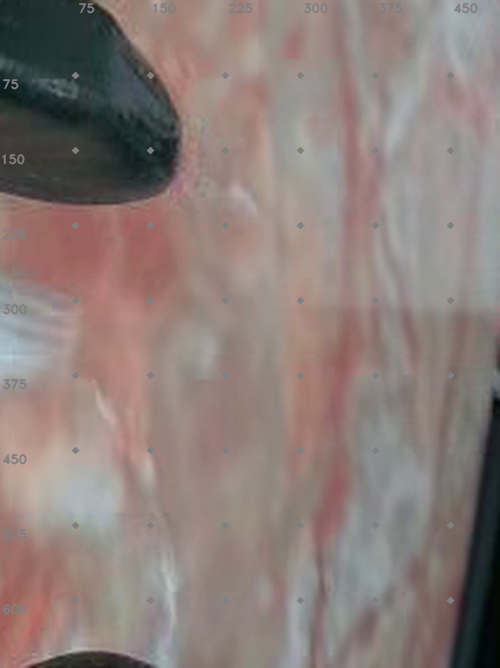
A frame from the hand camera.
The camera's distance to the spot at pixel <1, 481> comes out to 12 inches.
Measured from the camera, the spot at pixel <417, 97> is 25 inches away.
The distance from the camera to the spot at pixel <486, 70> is 32 inches.
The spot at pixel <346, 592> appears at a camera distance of 24 inches.
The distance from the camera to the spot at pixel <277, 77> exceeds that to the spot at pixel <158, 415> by 3 inches.
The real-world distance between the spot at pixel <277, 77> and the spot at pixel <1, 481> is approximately 9 inches.
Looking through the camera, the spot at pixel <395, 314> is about 25 inches away.
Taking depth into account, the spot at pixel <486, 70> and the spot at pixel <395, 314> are 11 inches apart.
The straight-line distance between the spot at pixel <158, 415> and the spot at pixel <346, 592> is 10 inches.
